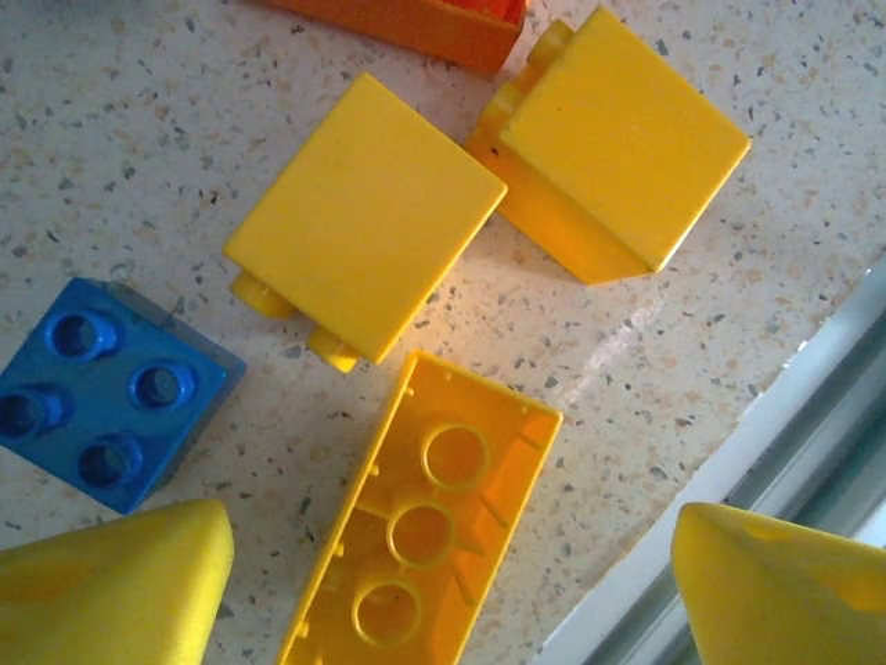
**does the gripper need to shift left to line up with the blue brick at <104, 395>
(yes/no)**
Yes

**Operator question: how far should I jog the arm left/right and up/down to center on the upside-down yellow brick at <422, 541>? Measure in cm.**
Left: 0.5 cm, down: 1.1 cm

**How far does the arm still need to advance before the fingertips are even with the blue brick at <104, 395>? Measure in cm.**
About 1.0 cm

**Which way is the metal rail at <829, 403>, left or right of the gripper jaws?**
Right

